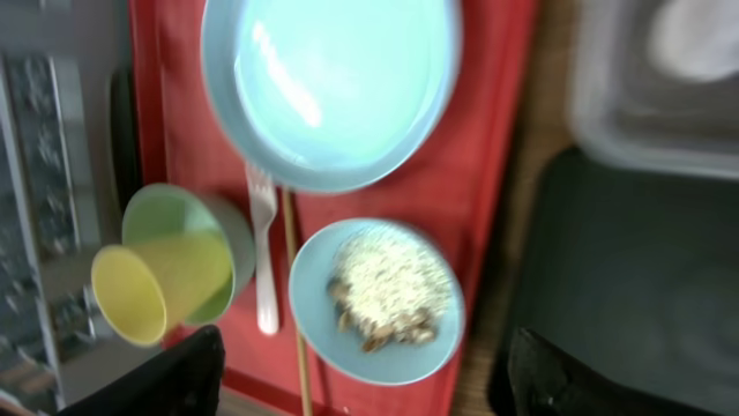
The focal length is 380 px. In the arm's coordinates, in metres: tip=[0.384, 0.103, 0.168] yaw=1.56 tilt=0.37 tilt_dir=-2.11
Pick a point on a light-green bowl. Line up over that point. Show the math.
Light-green bowl: pixel (168, 212)
Spot straight below the gripper: (449, 200)
Error right in the picture ≈ -0.232 m
Error up in the picture ≈ -0.026 m
Picture right, in the arm's axes = (cos(yaw), sin(yaw)) = (cos(1.56), sin(1.56)) = (0.011, 1.000)
Picture up, in the arm's axes = (-sin(yaw), cos(yaw)) = (-1.000, 0.011)
Move = error right · picture right + error up · picture up = -0.232 · (0.011, 1.000) + (-0.026) · (-1.000, 0.011) = (0.023, -0.232) m
New position = tip + move = (0.384, 0.103) + (0.023, -0.232) = (0.407, -0.129) m
Length of the move = √(0.023² + (-0.232)²) = 0.233 m
Lined up already (within 0.02 m)? 0.233 ≥ 0.02, so no
